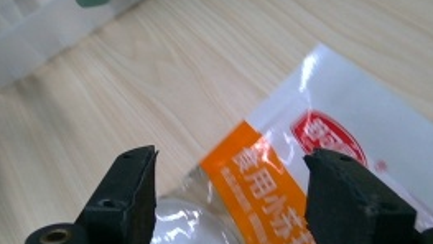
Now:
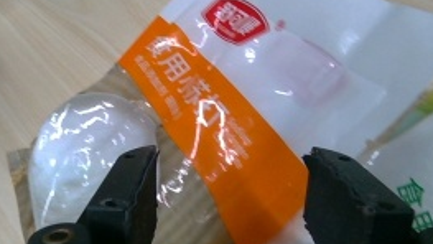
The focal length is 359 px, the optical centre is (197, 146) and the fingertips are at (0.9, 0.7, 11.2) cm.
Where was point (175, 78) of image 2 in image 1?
[260, 195]
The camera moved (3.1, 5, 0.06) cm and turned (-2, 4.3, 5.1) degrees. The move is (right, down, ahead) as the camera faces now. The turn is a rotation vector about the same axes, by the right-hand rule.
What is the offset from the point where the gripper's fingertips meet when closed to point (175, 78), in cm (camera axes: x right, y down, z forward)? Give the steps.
Match in image 1: (260, 195)
Lens distortion: small
Without the rotation = (260, 195) rotated by (2, -4.3, -5.1) degrees = (236, 177)
Parallax in y = 177 - 78 = 99 px
Pixels from centre = 177 - 146 = 31 px
Depth = (focal length * move down - pixels from centre * move ahead) / parallax = (359 * 5 - 31 * 0.06) / 99 = (1795 - 1.86) / 99 = 1793.14 / 99 = 18.1 cm
Right of the camera = (x - centre x) * depth / focal length = (175 - 197) * 18.1 / 359 = -1.1 cm
Down from the camera = (y - centre y) * depth / focal length = (78 - 146) * 18.1 / 359 = -3.4 cm
Offset = (right, down, depth) - fingertips = (-1.1, -3.4, 18.1) - (0.9, 0.7, 11.2) = (-2.0, -4.1, 6.9) cm
Is that point where the fingertips would close? no
